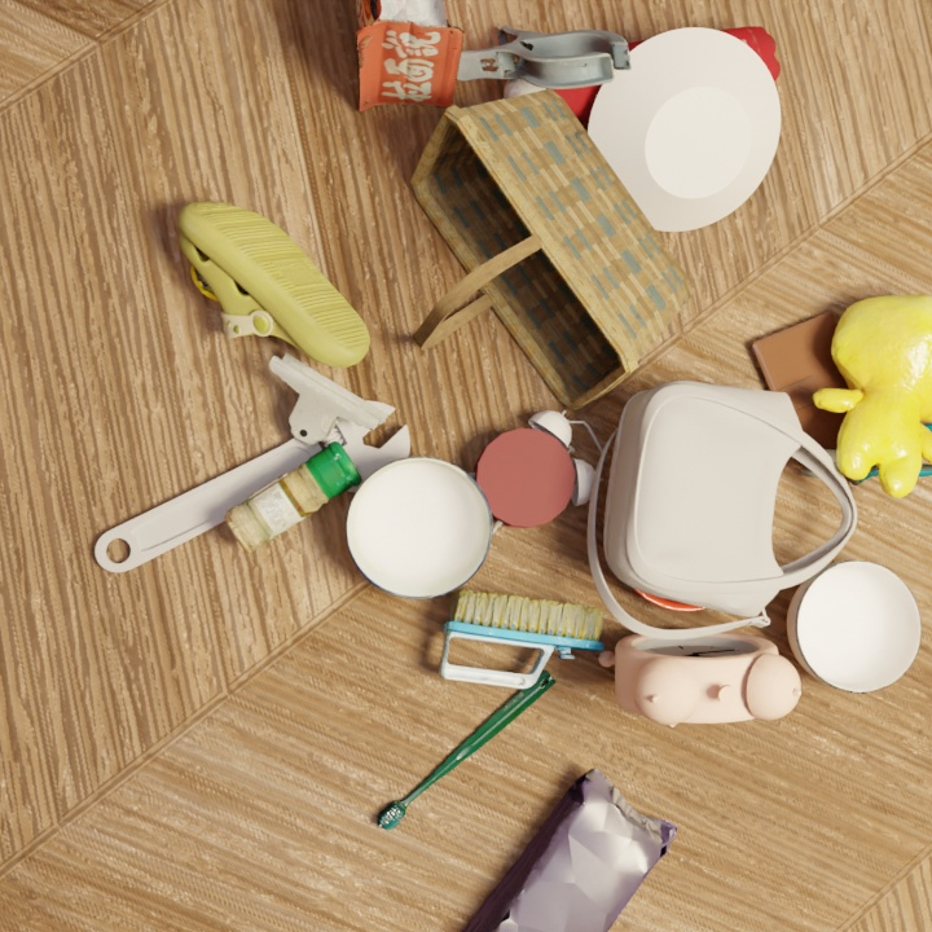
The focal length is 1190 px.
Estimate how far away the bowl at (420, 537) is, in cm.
97.9
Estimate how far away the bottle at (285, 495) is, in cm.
96.4
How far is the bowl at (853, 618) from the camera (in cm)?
103.4
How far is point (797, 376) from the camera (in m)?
1.067
